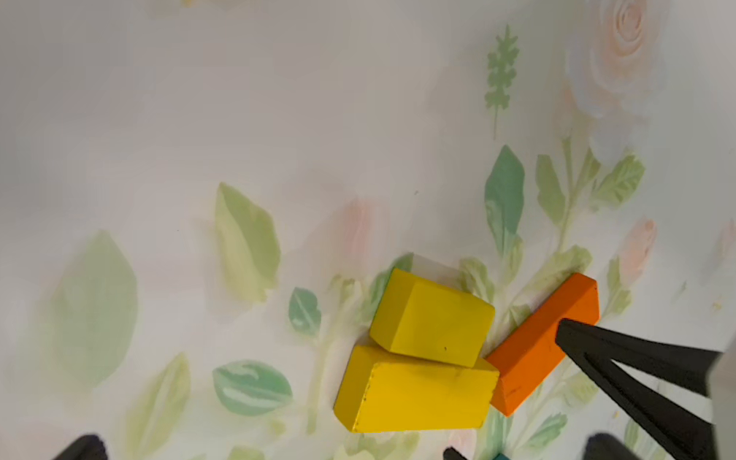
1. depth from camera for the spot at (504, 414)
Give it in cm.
about 27.3 centimetres
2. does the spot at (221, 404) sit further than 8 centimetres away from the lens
yes
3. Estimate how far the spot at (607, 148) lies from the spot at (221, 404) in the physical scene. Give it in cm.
about 24.8 centimetres
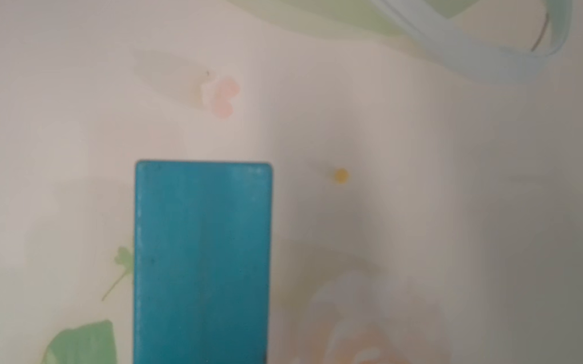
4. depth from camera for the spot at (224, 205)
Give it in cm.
about 7.9 centimetres
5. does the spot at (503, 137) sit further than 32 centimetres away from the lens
no
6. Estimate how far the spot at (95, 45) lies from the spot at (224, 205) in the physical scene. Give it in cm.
about 12.4 centimetres
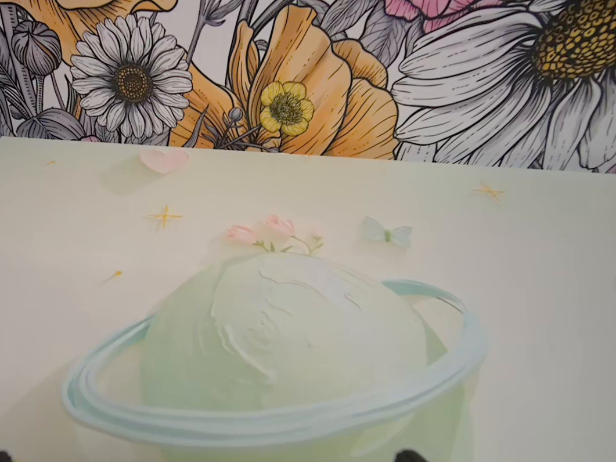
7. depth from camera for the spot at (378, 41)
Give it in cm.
about 43.1 centimetres
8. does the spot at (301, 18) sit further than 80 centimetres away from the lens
no
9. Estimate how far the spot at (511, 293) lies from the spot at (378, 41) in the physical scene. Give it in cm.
about 25.4 centimetres
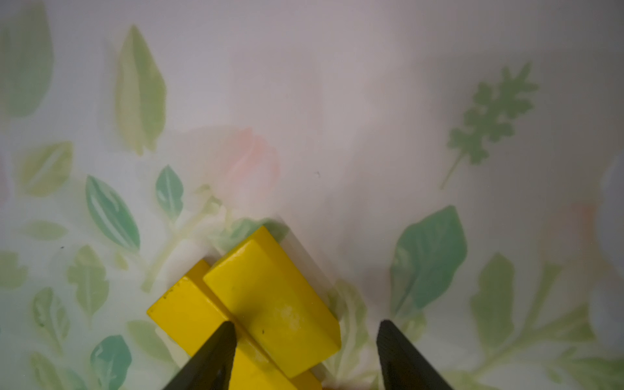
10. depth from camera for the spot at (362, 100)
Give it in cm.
about 8.5 centimetres
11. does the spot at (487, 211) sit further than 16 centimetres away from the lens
no
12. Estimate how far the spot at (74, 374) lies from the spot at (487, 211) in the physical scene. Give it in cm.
about 24.4 centimetres
